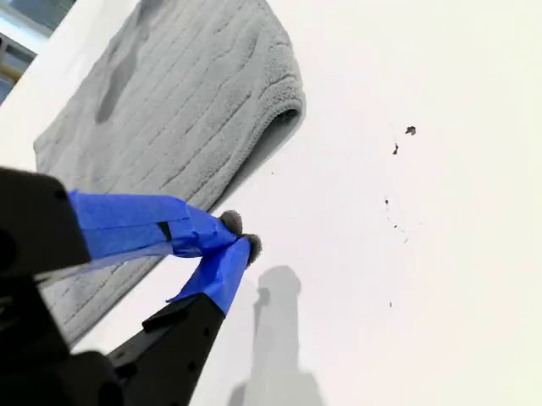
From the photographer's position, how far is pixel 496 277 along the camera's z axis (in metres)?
0.109

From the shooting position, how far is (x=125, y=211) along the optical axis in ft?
0.284

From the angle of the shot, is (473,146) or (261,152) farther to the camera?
(261,152)

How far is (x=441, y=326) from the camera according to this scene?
0.113 metres

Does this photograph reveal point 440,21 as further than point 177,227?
Yes

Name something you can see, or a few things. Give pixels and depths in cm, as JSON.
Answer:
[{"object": "towel", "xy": [170, 118], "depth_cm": 26.2}]

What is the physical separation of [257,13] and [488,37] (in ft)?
0.479

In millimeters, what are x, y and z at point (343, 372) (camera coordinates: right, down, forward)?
(23, 56, 127)

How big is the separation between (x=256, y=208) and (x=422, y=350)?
0.308 feet

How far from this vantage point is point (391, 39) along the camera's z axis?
0.165m

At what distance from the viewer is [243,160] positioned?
0.635 ft

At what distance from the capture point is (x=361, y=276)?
13.5cm

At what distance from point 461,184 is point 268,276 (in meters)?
0.082

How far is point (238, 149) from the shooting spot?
0.198 metres

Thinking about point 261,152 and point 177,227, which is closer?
point 177,227

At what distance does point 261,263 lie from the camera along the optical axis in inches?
6.56

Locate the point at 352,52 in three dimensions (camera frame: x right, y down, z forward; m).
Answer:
(0.036, -0.069, 0.177)

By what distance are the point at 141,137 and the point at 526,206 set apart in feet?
0.809
